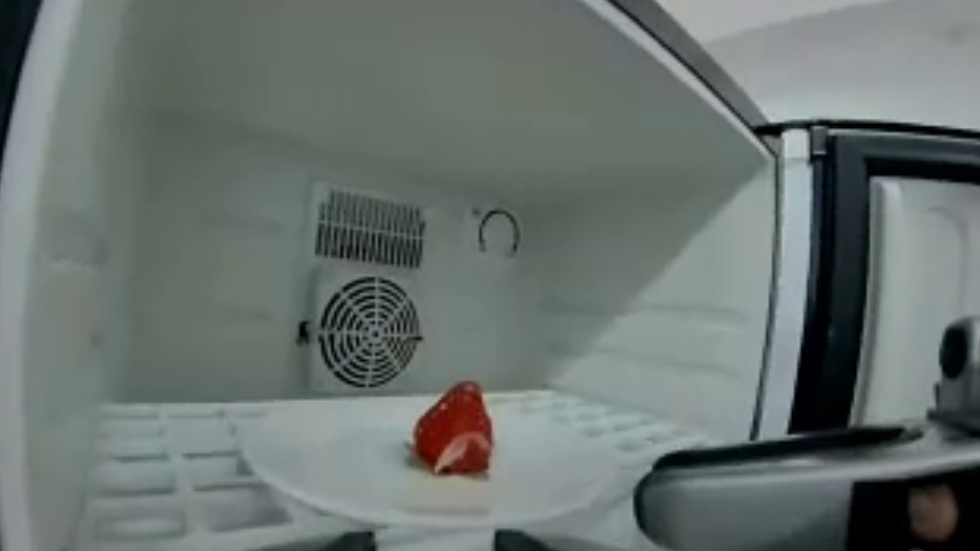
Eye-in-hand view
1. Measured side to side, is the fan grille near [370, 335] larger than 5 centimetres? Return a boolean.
true
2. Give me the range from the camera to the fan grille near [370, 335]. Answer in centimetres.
33.1 centimetres
